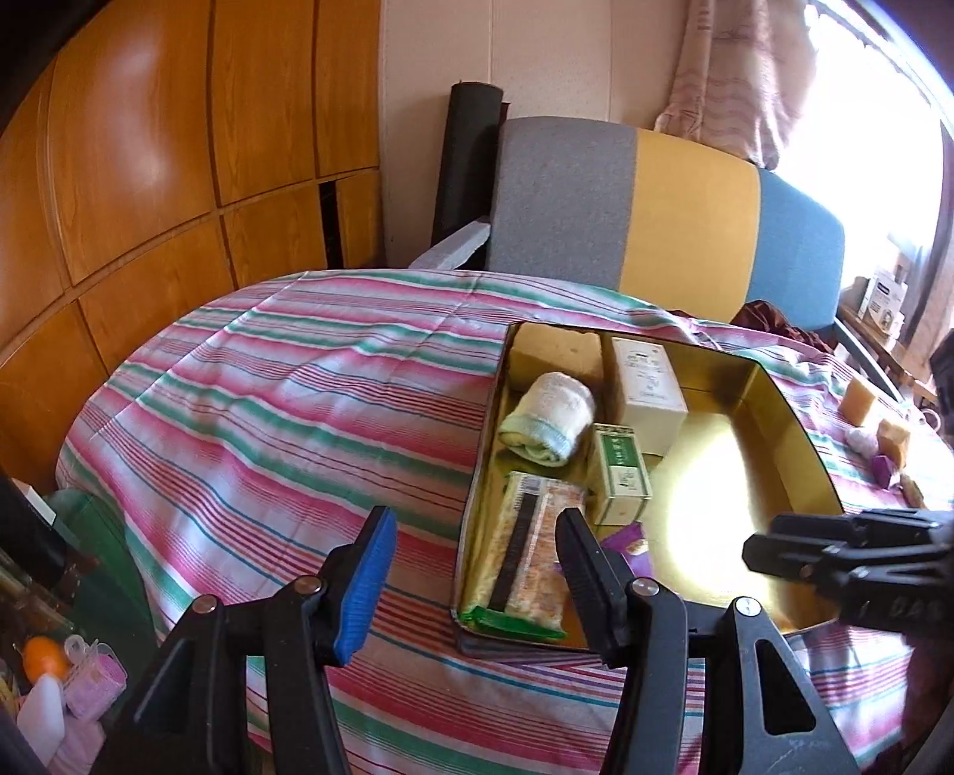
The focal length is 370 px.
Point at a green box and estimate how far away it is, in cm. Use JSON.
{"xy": [620, 470], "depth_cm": 21.9}
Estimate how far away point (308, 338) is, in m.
0.42
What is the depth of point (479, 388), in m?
0.34
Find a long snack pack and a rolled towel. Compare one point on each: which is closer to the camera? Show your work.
Long snack pack: pixel (530, 566), depth ≈ 18.3 cm
Rolled towel: pixel (549, 417), depth ≈ 24.7 cm
Comparison: 18.3 < 24.7
Answer: long snack pack
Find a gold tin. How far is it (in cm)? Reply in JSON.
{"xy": [774, 424], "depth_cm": 26.4}
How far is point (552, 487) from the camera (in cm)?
22.3
